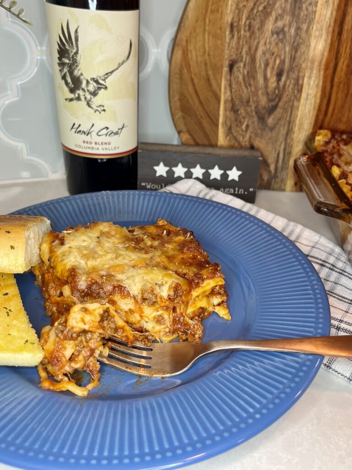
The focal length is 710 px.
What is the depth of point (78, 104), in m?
0.56
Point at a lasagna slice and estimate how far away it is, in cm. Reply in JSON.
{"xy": [120, 293], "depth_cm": 45.5}
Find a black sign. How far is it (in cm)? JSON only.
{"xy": [200, 168], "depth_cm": 62.9}
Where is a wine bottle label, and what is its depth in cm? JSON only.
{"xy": [96, 79], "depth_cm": 54.1}
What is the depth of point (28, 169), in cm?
66.7
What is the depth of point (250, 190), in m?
0.64
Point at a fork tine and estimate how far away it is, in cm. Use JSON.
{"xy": [126, 366], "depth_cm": 44.4}
